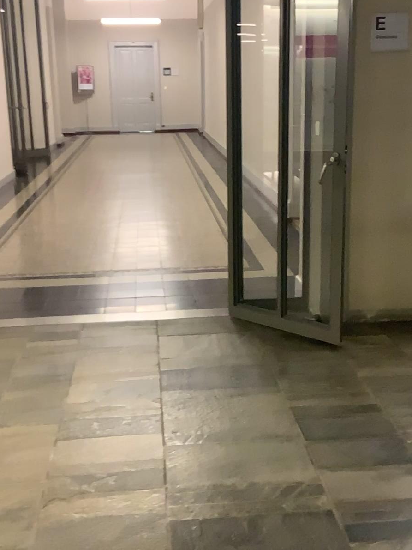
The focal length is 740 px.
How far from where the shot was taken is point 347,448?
305 cm

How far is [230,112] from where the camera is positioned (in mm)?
4281

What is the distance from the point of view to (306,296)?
429 centimetres

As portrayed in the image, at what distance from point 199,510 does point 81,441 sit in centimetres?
71

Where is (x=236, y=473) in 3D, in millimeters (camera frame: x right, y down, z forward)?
(121, 762, 2880)

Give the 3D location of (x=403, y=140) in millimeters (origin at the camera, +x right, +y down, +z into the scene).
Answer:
(1136, -774, 4227)

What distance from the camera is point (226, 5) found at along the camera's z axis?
4099 mm

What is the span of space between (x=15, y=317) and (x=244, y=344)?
147 cm

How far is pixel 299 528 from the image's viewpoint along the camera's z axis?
2.53 m

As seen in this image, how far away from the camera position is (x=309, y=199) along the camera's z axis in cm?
397

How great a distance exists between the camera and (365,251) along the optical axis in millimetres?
4471

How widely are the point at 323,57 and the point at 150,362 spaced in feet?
6.02

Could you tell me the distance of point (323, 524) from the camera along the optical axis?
2541mm

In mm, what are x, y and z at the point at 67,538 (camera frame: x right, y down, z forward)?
(-459, 873, 2485)

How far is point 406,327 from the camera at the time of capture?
4.54 meters
